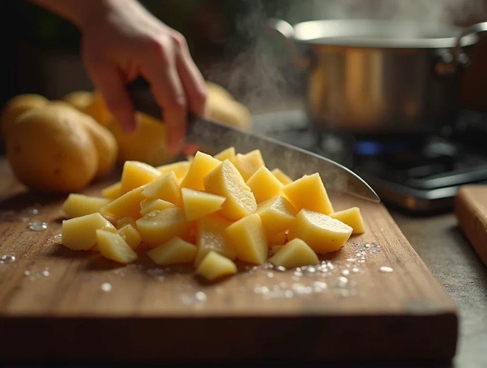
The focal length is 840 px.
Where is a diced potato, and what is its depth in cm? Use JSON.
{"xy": [319, 231], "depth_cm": 61.3}
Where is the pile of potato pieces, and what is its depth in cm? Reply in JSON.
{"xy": [209, 215], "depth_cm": 62.0}
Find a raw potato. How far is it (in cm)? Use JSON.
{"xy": [52, 150], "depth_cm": 74.0}
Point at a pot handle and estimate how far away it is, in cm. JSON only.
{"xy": [288, 39], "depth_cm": 87.4}
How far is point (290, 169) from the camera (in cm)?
74.2
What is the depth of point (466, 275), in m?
0.637
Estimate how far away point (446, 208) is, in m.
0.754
